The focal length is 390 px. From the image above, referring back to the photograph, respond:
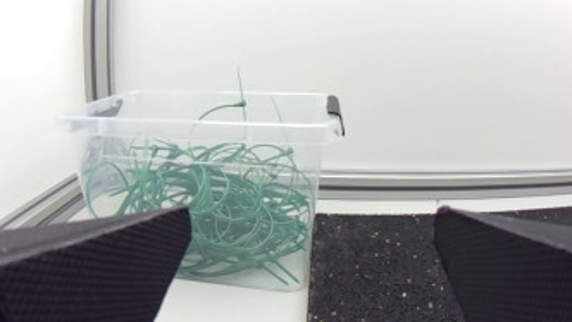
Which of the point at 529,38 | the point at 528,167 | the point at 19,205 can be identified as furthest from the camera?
the point at 528,167

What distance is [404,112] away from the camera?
609mm

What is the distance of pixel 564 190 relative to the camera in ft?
1.889

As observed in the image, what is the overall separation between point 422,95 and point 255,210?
380 mm

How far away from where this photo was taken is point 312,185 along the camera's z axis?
335 mm

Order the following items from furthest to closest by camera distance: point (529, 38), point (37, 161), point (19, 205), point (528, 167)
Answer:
point (528, 167) > point (529, 38) > point (37, 161) > point (19, 205)

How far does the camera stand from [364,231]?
0.478 metres

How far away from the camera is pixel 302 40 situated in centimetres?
58.9

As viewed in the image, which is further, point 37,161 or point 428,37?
point 428,37

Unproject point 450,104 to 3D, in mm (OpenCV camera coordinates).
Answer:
(270, -90, 597)

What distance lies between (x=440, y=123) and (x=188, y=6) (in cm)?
45.8

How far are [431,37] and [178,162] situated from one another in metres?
0.445

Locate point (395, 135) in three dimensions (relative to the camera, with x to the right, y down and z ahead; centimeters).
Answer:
(17.9, -4.1, 62.1)

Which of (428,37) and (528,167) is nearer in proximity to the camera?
(428,37)

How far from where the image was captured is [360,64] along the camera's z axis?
59.2 cm

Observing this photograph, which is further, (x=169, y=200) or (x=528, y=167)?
(x=528, y=167)

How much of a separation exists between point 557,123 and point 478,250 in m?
0.694

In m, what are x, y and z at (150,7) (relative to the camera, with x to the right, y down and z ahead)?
(-0.231, -0.251, 0.592)

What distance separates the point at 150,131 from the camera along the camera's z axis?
32.5cm

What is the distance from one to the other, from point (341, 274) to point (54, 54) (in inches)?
19.65

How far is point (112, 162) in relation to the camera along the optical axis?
0.352 meters

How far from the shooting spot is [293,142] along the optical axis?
0.308 m

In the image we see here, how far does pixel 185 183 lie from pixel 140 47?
37.5cm
